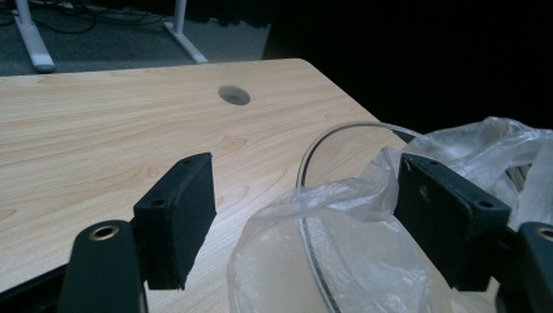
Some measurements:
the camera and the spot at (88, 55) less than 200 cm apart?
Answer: Yes.
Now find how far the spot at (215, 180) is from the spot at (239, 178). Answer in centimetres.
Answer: Estimated: 2.8 cm.
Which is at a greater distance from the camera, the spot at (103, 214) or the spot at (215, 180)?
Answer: The spot at (215, 180), it's more distant.
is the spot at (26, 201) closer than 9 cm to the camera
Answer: No.
